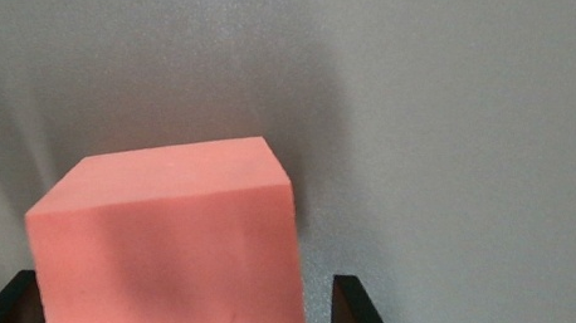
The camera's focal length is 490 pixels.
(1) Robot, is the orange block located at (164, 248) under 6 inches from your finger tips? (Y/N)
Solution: Y.
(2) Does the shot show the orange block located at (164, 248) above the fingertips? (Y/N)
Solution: Y.
